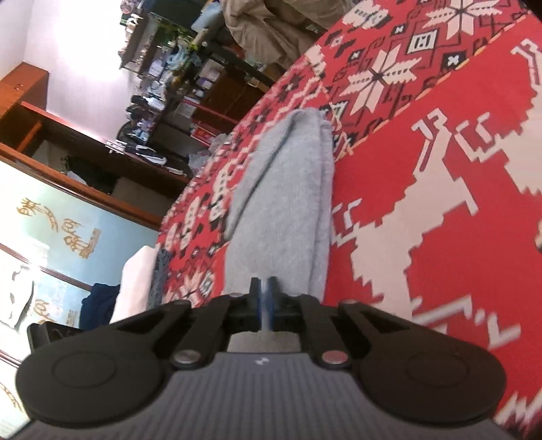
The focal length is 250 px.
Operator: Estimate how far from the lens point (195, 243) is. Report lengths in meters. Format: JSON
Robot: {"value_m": 0.423}
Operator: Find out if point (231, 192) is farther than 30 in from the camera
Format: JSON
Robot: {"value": false}
